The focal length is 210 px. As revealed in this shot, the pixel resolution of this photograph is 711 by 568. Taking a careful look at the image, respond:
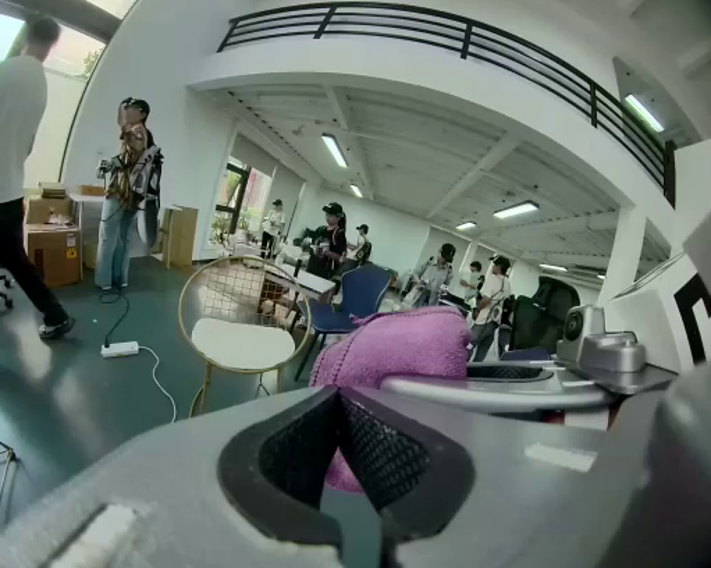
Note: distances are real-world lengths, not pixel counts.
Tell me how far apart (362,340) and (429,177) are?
4384 millimetres

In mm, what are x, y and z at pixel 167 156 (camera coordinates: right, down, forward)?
(-2369, -1674, 1862)

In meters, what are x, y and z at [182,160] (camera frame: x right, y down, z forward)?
(-2.326, -1.726, 2.109)

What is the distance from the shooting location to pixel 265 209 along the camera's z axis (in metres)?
4.653

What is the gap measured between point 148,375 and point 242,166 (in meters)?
4.092

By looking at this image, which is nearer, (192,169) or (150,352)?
(150,352)

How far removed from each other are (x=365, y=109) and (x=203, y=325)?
285.4cm

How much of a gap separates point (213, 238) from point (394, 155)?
3.596m

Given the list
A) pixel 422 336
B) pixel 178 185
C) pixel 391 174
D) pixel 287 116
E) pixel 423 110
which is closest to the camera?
pixel 422 336

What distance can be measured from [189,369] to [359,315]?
109.8 cm

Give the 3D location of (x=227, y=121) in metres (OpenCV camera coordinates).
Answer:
(-1.979, -2.621, 2.518)

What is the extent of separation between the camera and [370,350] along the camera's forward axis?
122mm

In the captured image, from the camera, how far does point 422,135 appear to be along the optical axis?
2.398 meters

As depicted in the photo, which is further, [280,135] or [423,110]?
[280,135]

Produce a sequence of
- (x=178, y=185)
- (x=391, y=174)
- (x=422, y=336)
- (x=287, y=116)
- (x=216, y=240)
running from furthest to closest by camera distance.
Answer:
(x=391, y=174)
(x=216, y=240)
(x=287, y=116)
(x=178, y=185)
(x=422, y=336)

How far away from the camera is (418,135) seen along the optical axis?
243.2 cm

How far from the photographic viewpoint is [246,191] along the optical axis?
3.891m

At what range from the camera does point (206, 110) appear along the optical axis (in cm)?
207.4

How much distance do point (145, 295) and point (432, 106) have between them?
10.741ft

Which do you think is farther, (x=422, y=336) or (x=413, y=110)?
(x=413, y=110)

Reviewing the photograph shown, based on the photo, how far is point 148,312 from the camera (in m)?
1.148

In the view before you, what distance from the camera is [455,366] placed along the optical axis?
0.107m

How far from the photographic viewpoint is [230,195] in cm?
351.9
